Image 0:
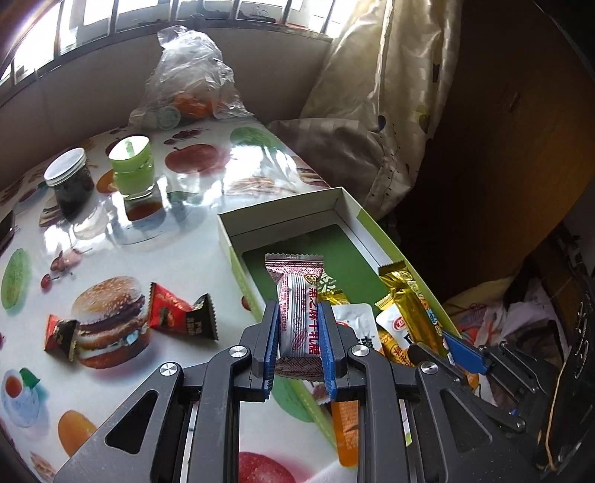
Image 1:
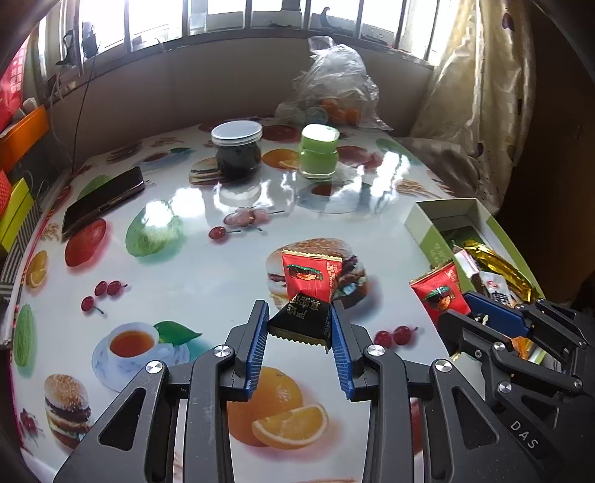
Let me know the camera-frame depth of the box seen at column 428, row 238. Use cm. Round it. approx. 22 cm
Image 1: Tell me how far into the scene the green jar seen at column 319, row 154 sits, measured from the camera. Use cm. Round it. approx. 27 cm
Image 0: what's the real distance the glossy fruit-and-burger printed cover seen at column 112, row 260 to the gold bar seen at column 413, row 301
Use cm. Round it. approx. 27 cm
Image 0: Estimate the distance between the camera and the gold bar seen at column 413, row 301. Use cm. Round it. approx. 14 cm
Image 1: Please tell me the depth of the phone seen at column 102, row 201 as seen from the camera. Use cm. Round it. approx. 24 cm
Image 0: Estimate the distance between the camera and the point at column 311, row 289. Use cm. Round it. approx. 12 cm
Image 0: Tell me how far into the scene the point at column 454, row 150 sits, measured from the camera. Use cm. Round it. approx. 59 cm
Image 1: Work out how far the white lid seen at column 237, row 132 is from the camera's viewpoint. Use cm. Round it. approx. 27 cm
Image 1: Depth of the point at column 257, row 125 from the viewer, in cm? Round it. approx. 28 cm
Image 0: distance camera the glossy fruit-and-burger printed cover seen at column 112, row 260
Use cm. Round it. approx. 17 cm
